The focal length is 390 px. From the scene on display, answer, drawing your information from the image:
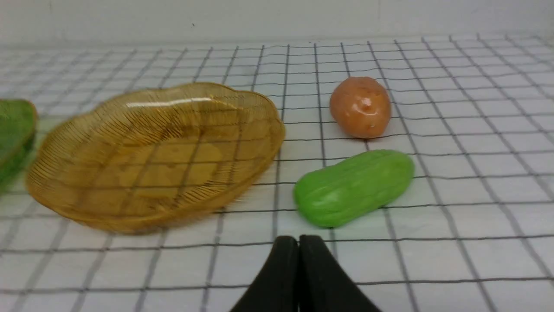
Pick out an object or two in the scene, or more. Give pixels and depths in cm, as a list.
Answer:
- green plate [15,130]: 45.0 cm

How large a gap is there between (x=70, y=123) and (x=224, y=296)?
28.3 cm

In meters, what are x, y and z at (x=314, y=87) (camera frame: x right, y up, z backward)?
(0.041, 0.109, -0.568)

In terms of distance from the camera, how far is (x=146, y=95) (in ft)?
1.600

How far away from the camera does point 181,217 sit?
1.044 ft

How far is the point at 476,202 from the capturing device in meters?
0.347

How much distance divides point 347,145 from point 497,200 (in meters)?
0.155

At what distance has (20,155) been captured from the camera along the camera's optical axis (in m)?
0.422

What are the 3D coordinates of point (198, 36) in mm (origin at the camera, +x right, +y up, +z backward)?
(-166, 241, -749)

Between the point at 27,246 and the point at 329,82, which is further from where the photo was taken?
the point at 329,82

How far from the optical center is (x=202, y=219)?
350 millimetres

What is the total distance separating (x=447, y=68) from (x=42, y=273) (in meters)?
0.568

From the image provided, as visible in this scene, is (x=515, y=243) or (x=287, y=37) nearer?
(x=515, y=243)

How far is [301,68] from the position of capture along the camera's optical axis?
0.630m

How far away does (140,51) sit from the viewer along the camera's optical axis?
2.465ft

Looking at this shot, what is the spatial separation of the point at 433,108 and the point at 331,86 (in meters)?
0.147

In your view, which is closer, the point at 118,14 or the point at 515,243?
the point at 515,243

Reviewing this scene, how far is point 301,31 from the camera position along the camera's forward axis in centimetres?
73.4
